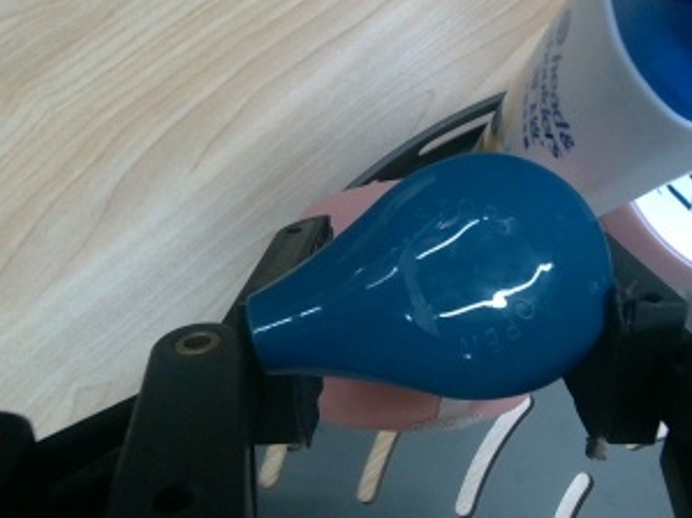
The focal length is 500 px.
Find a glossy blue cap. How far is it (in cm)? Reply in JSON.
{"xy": [447, 304], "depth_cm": 7.1}
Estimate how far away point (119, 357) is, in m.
0.209
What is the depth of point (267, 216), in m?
0.223
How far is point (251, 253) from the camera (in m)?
0.220
